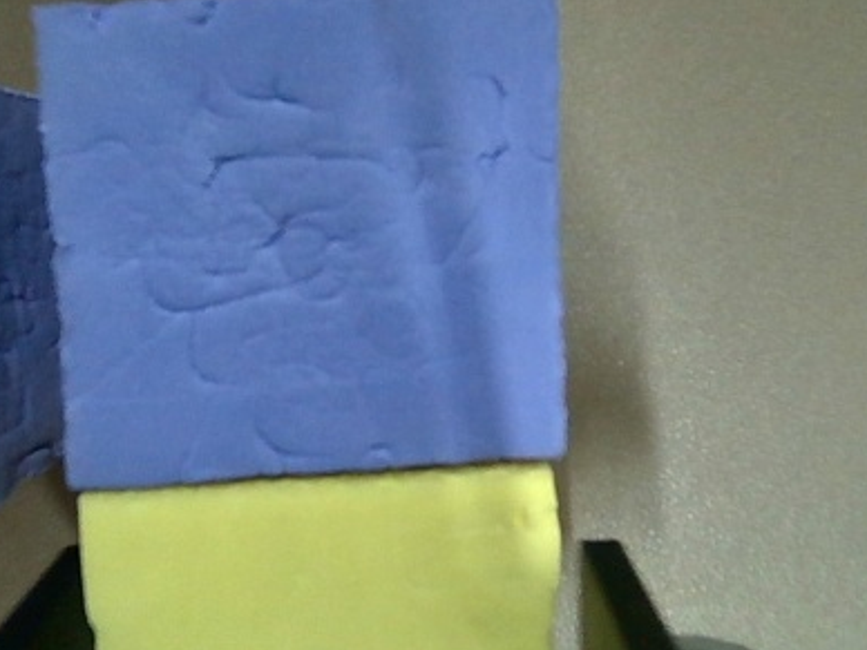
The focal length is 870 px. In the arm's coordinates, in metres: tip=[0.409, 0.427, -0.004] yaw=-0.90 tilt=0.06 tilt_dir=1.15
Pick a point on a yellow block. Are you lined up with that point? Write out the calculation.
Yellow block: at (313, 622)
Going straight down, the gripper lands at: (345, 559)
Gap right in the image ≈ 0.002 m
Gap up in the image ≈ 0.017 m (as if seen from straight overhead; perspective puts the point's pixel below the landing spot)
Image right, in the arm's axes = (cos(yaw), sin(yaw)) = (cos(-0.90), sin(-0.90)) = (0.622, -0.783)
Image up, in the arm's axes = (-sin(yaw), cos(yaw)) = (0.783, 0.622)
Move = gap right × image right + gap up × image up = 0.002 × (0.622, -0.783) + 0.017 × (0.783, 0.622) = (0.015, 0.009) m
Goal = tip + move = (0.409, 0.427) + (0.015, 0.009) = (0.424, 0.436) m
Distance to move = √(0.015² + 0.009²) = 0.017 m
Lined up (within 0.02 m)? 0.017 < 0.02, so yes
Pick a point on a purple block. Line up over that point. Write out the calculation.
Purple block: at (300, 231)
Going straight down, the gripper lands at: (345, 559)
Gap right in the image ≈ 0.001 m
Gap up in the image ≈ 0.066 m
Image right, in the arm's axes = (cos(yaw), sin(yaw)) = (cos(-0.90), sin(-0.90)) = (0.622, -0.783)
Image up, in the arm's axes = (-sin(yaw), cos(yaw)) = (0.783, 0.622)
Move = gap right × image right + gap up × image up = 0.001 × (0.622, -0.783) + 0.066 × (0.783, 0.622) = (0.052, 0.040) m
Goal = tip + move = (0.409, 0.427) + (0.052, 0.040) = (0.461, 0.467) m
Distance to move = √(0.052² + 0.040²) = 0.066 m
Lined up before moving (within 0.02 m)? 0.066 ≥ 0.02, so no
